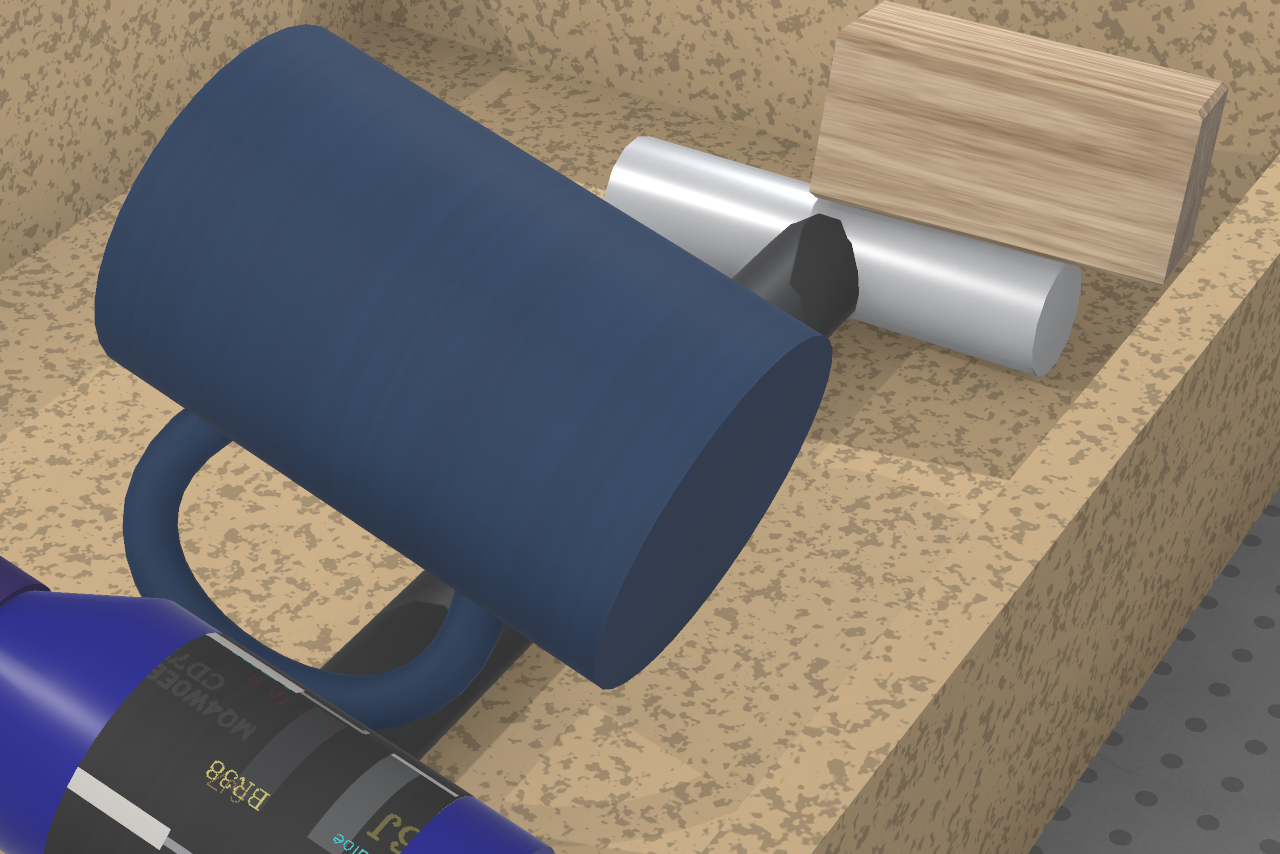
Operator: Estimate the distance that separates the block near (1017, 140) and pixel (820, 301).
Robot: about 2.2 inches
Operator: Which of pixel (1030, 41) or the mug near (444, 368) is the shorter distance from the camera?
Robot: the mug near (444, 368)
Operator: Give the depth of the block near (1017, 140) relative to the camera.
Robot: about 23.6 inches
